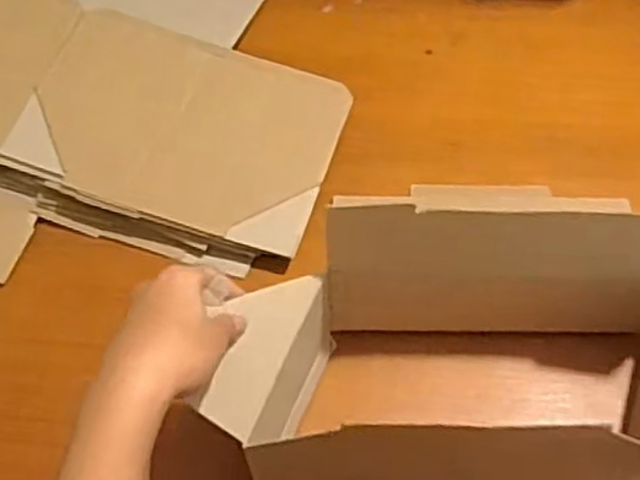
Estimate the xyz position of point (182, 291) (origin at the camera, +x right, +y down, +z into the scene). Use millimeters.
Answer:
(-74, 28, 434)

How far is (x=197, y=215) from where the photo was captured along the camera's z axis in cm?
67.7

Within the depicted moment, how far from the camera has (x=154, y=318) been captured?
16.30 inches

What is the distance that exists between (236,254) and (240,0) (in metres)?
0.299

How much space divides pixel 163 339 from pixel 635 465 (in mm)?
362

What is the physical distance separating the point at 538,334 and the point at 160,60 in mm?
417

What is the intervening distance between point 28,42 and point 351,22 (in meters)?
0.311

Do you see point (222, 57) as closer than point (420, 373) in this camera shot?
No

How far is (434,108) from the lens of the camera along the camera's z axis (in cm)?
76.2

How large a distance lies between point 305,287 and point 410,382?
0.475 feet

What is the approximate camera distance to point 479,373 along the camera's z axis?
633 millimetres

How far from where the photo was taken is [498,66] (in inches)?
30.88

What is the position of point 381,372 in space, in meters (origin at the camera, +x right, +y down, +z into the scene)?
(0.050, 0.107, 0.633)

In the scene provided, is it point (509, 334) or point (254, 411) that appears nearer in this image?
point (254, 411)

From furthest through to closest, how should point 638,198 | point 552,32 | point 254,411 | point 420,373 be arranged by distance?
point 552,32
point 638,198
point 420,373
point 254,411

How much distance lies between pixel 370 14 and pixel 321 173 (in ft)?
0.727

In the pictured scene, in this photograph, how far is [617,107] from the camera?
754mm

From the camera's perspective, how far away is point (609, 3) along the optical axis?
0.827 metres

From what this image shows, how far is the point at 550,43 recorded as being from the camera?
0.796 meters

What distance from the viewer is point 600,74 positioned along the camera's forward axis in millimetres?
774

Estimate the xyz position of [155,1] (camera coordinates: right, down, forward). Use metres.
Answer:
(-0.165, -0.240, 0.811)

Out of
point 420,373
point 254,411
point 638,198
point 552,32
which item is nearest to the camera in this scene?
point 254,411

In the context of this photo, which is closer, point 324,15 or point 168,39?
point 168,39
